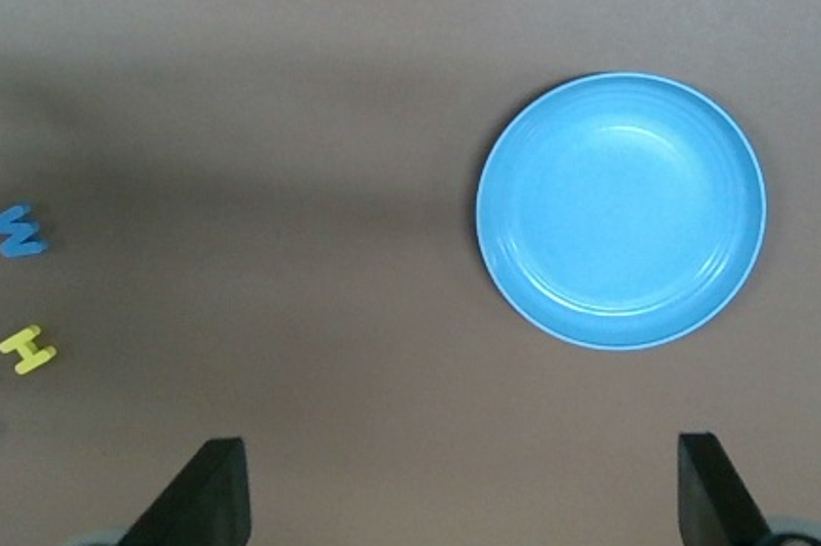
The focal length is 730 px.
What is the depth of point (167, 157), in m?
0.527
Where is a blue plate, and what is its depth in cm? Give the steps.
Position in the image: (619, 203)
Endpoints: (477, 211), (765, 211)
Size in pixels = 765 − 477 = 288 px
Actual size ≈ 19.6 cm
Depth = focal length × actual size ÷ size in pixels = 730 × 19.6 ÷ 288 = 49.7 cm
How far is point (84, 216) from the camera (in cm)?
53.9
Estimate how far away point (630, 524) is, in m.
0.580
